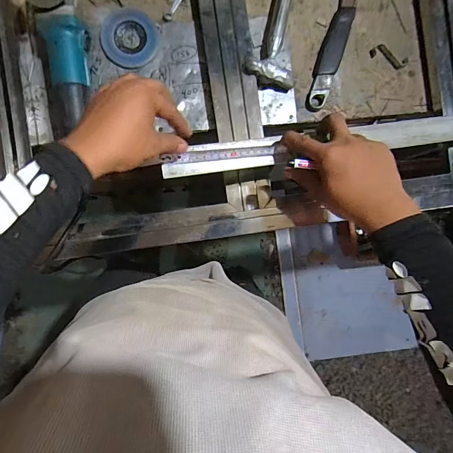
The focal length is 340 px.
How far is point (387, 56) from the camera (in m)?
0.586
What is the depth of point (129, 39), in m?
0.576
